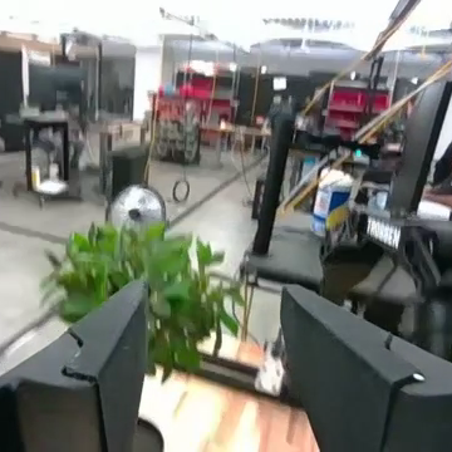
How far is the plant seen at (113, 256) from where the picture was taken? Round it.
48 cm
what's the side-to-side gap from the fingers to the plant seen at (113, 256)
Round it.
left by 9 cm
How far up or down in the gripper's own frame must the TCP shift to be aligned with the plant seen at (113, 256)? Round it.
down by 14 cm
